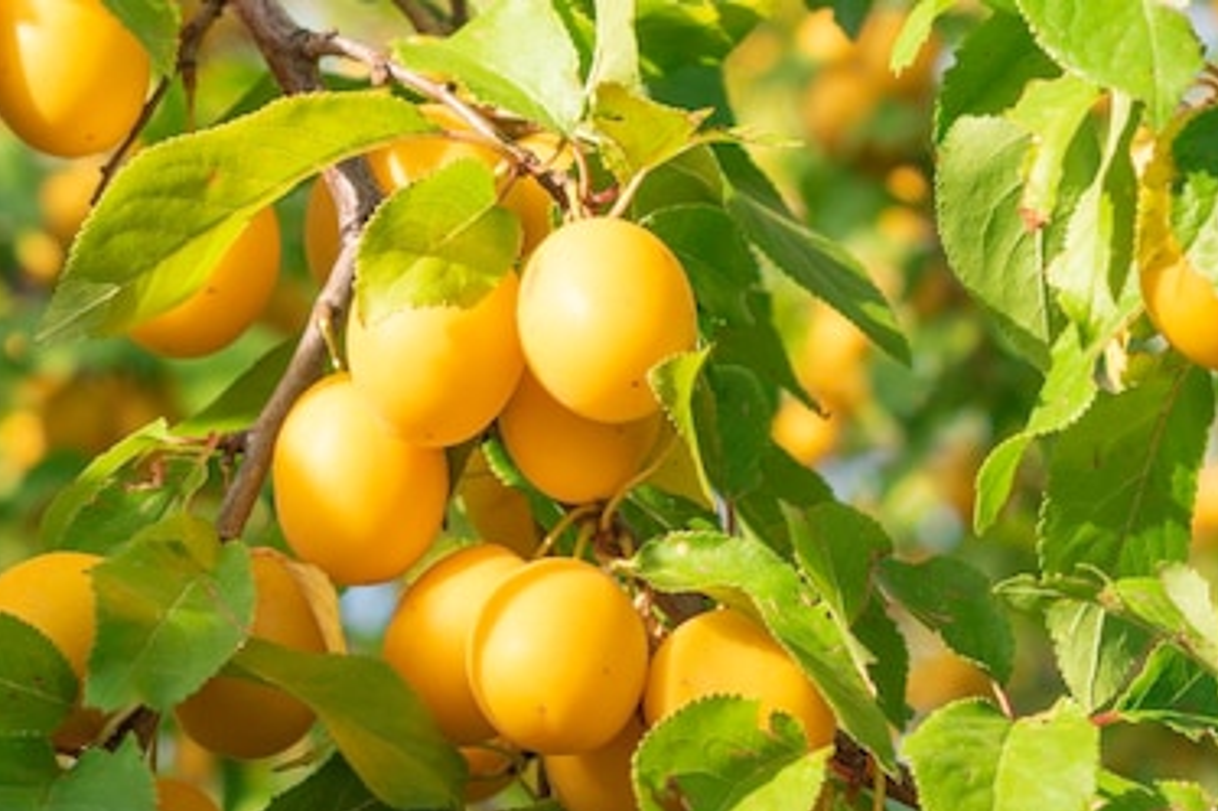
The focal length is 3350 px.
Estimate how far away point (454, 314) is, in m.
0.49
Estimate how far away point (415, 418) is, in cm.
49.7
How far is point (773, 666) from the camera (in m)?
0.49
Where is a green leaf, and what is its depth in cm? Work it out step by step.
Pixel: (206, 203)
Endpoints: (40, 324), (385, 92)
Size in the image = sqrt((385 - 40)^2 + (324 - 92)^2) = 416 px
True size ≈ 6.2 cm
Depth = focal length * true size / size in the image = 3350 * 6.2 / 416 = 49.9 cm
